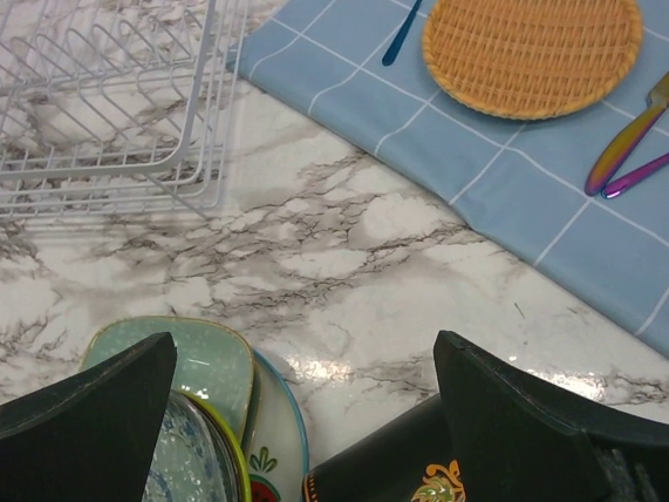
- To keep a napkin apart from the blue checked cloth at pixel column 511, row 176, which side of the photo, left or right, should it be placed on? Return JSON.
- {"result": "left"}
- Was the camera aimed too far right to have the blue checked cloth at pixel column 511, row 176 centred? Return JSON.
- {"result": "no"}
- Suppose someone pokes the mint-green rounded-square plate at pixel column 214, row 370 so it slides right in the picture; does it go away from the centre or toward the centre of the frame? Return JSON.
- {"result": "toward the centre"}
